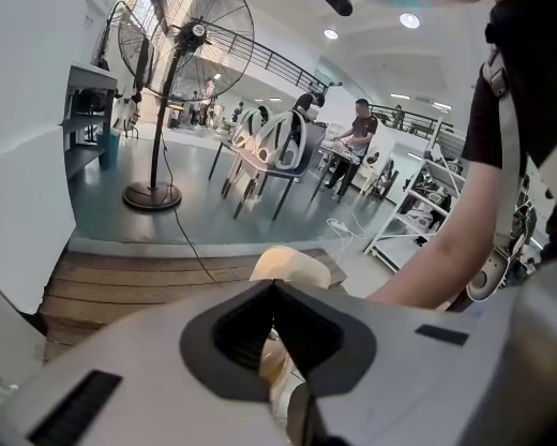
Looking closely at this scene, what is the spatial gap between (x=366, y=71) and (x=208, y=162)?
24.519 ft

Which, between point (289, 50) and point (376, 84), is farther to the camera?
point (376, 84)

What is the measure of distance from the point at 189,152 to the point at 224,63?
4.307m

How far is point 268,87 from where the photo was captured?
4586 millimetres

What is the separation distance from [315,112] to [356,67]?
8.778ft

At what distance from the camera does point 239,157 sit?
3.822ft

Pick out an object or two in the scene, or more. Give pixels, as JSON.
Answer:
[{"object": "standing fan", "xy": [184, 36]}, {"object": "bin", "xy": [292, 265]}]

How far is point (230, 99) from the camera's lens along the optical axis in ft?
14.951

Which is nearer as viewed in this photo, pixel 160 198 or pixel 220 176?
pixel 160 198

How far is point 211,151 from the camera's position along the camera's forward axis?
7.827 ft

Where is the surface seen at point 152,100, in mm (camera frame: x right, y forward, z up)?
(-2760, 2287, 2604)

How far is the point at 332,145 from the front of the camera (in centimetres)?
216.9

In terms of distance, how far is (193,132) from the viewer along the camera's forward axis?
324.4 centimetres

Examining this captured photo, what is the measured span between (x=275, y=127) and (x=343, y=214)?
5.255 ft

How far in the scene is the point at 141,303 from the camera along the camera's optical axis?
0.531 metres

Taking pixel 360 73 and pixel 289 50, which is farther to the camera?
pixel 360 73

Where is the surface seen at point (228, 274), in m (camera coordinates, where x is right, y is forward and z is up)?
(-0.272, 0.862, -0.294)

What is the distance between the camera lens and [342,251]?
5.584ft
